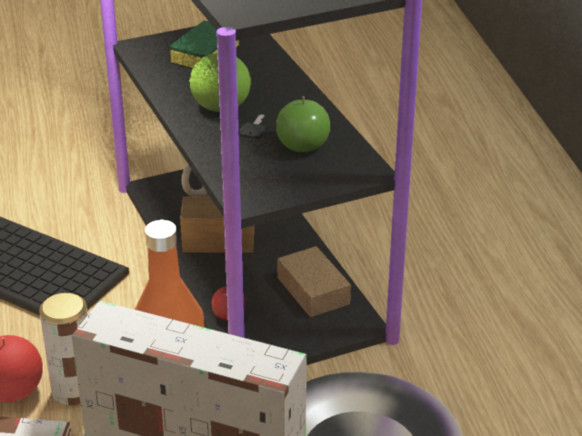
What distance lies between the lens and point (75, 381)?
4.749 ft

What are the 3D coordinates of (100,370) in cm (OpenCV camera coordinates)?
(-17.5, 14.0, 115.4)

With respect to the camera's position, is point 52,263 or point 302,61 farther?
point 302,61

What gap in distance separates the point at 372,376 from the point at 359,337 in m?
0.081

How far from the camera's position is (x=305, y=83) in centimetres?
161.0

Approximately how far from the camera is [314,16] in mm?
1260

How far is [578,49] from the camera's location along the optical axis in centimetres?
183.1

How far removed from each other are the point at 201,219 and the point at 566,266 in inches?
19.52

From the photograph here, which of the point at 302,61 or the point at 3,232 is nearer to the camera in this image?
the point at 3,232

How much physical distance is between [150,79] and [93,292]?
28.5 cm

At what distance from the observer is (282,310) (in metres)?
1.597

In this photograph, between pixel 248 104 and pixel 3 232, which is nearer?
pixel 248 104

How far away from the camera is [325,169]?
1445 millimetres

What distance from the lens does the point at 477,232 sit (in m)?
1.756

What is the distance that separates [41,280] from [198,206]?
229 millimetres

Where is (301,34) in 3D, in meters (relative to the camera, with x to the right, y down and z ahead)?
(0.019, -0.330, 2.245)

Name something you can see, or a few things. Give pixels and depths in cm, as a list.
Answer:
- can (59,344): 141.3 cm

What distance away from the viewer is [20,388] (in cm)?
144.4
